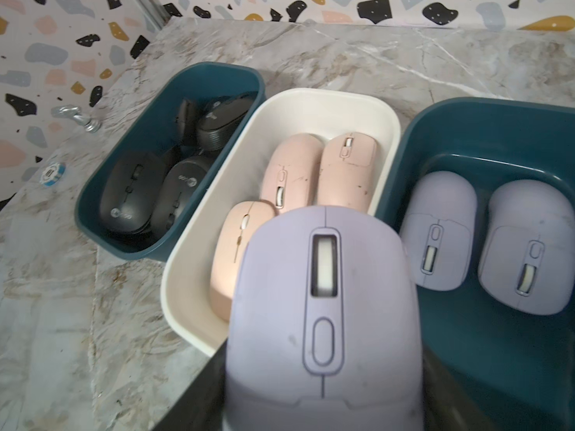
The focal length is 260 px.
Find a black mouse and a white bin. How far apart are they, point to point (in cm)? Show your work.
Black mouse: pixel (139, 171), depth ≈ 28.7 cm
White bin: pixel (323, 113), depth ≈ 29.7 cm
Difference in the image plane ≈ 21.2 cm
Depth difference = 29.7 − 28.7 = 1.0 cm
Distance = √(difference in the image plane² + depth difference²) = √(21.2² + 1.0²) = 21.2 cm
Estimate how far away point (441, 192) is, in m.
0.223
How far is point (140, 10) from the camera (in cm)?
60.5
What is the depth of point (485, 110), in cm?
22.4
